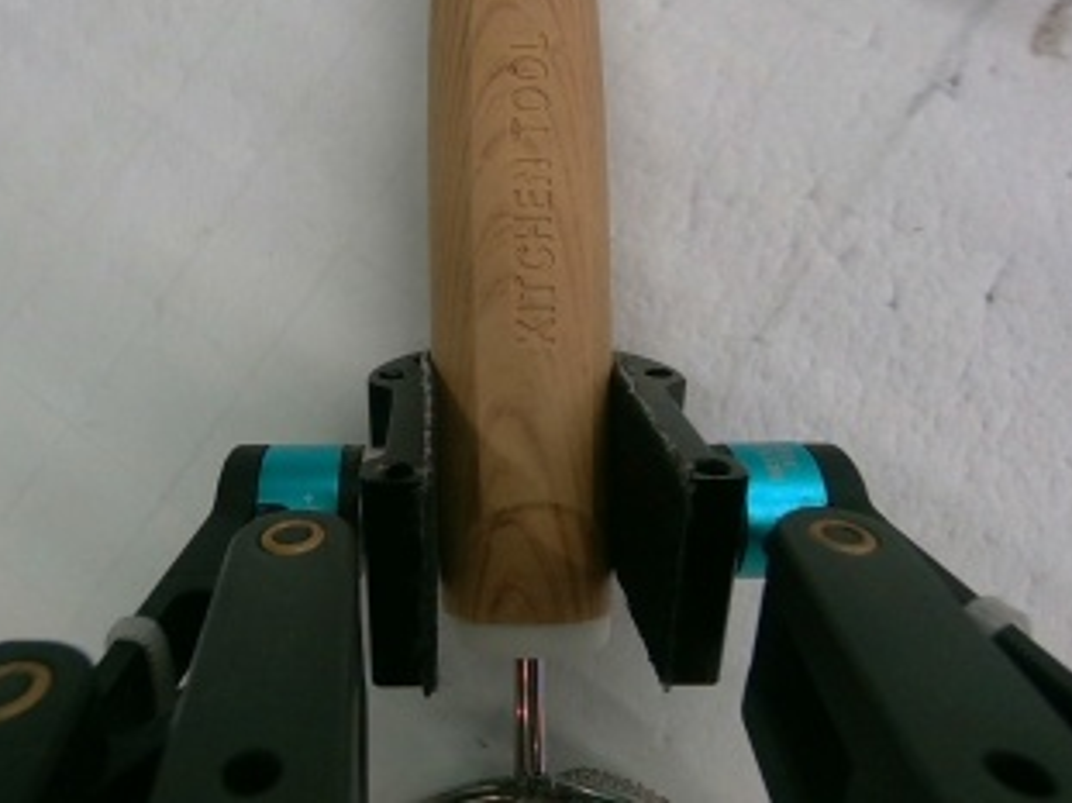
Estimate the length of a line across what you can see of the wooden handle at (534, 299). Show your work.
Actual size ~ 2.1 cm
Edge pixels: (432, 299), (608, 299)
Apparent size = 608 - 432 = 176 px
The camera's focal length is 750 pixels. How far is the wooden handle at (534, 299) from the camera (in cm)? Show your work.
Depth = focal length * actual size / apparent size = 750 * 2.1 / 176 = 8.9 cm
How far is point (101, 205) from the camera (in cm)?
12.3
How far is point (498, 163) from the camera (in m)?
0.091
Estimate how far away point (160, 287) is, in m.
0.120
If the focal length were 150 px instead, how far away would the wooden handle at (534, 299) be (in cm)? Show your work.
Depth = focal length * actual size / apparent size = 150 * 2.1 / 176 = 1.8 cm
